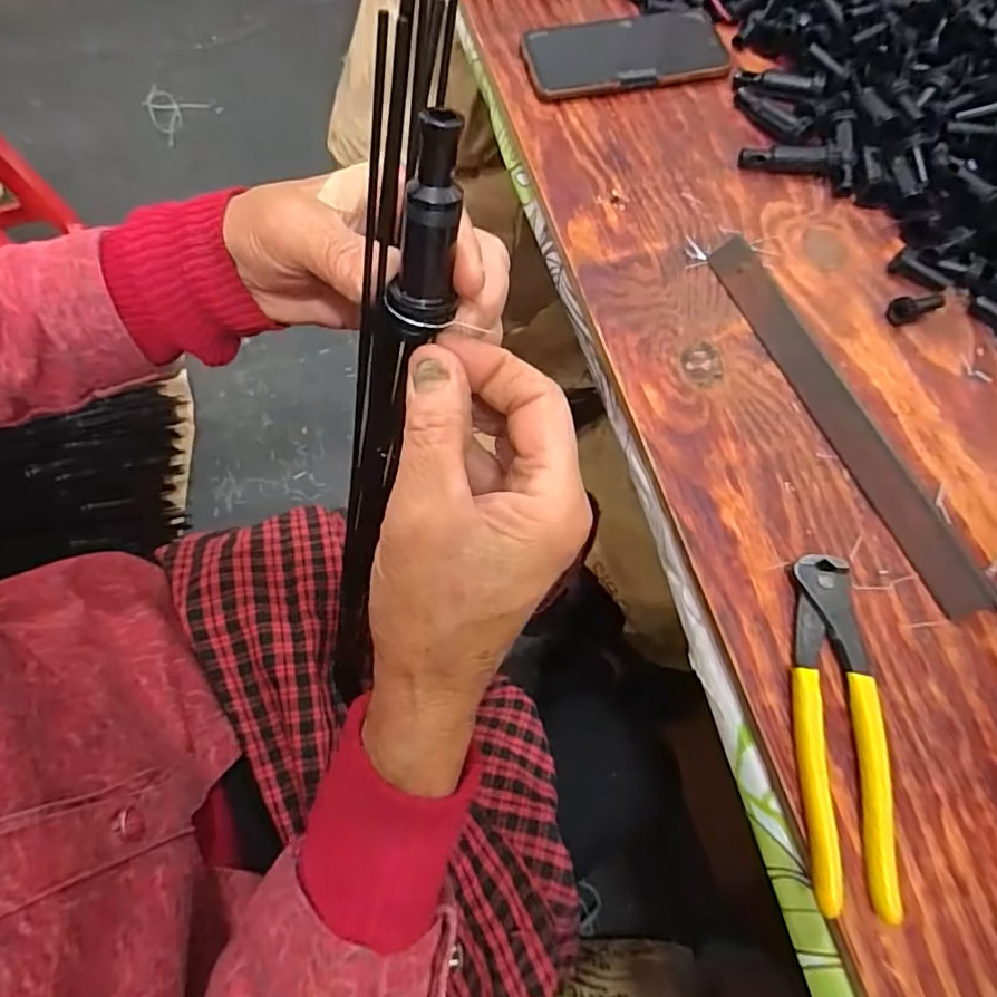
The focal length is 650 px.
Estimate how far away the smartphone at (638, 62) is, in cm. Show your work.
Edge pixels: (525, 68), (723, 42)
Physical size across the line of sight ≈ 16.4 cm
Size in pixels = √((723 − 525)² + (68 − 42)²) = 200 px
Distance from the camera = focal length × physical size ÷ size in pixels = 650 × 16.4 ÷ 200 = 53.3 cm
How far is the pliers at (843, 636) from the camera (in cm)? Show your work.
Edge pixels: (834, 558), (884, 924)
Physical size across the line of sight ≈ 18.7 cm
Size in pixels = √((884 − 834)² + (924 − 558)²) = 369 px
Distance from the camera = focal length × physical size ÷ size in pixels = 650 × 18.7 ÷ 369 = 32.9 cm
